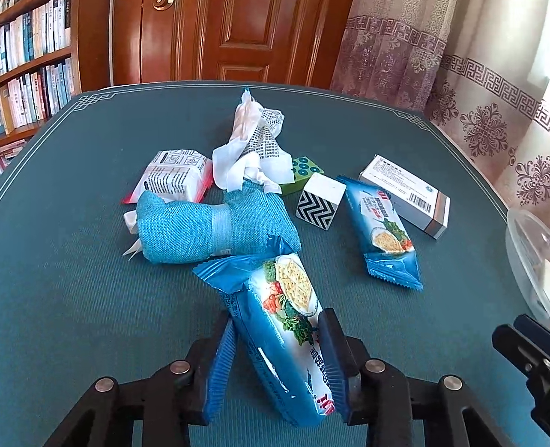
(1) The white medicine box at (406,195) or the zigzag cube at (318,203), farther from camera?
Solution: the white medicine box
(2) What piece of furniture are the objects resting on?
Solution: Table
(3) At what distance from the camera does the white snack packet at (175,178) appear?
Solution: 192 mm
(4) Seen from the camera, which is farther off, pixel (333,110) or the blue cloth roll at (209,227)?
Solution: pixel (333,110)
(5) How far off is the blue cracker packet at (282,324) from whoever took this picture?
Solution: 105 mm
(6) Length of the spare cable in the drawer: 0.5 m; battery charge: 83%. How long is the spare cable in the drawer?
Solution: The spare cable is 0.5 m long.
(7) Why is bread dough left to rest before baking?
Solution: So that it can rise
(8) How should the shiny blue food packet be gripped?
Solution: Gently, so it isn't crushed
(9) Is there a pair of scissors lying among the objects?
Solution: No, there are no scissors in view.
